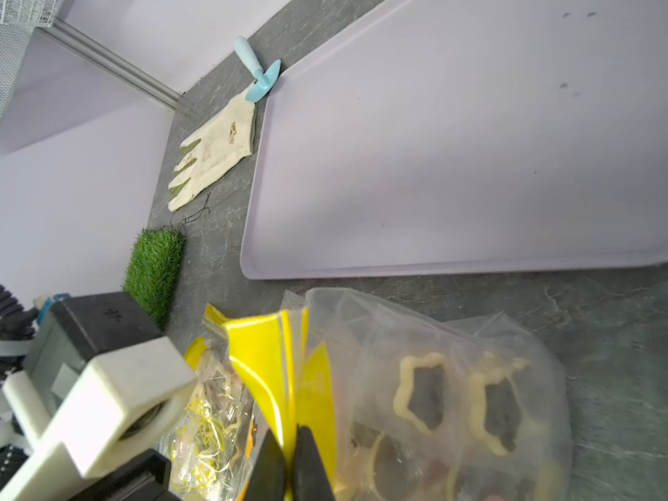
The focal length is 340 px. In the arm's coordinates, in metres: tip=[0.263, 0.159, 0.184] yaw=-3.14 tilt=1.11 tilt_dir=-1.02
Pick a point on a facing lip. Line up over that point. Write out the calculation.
Facing lip: at (268, 370)
Where the gripper would land: (495, 433)
Offset right in the picture: about 0.008 m (measured in the arm's xy plane; from this camera angle, the point appears left of the landing spot)
Offset up in the picture: about 0.018 m
Picture right, in the arm's axes = (cos(yaw), sin(yaw)) = (cos(-3.14), sin(-3.14)) = (-1.000, -0.002)
Picture up, in the arm's axes = (-sin(yaw), cos(yaw)) = (0.002, -1.000)
Move = offset right * picture right + offset up * picture up = 0.008 * (-1.000, -0.002) + 0.018 * (0.002, -1.000) = (-0.008, -0.018) m
Goal = tip + move = (0.263, 0.159) + (-0.008, -0.018) = (0.255, 0.141) m
Length of the move = sqrt((-0.008)^2 + (-0.018)^2) = 0.01970 m
Lined up already (within 0.02 m)? 0.01970 < 0.02, so yes
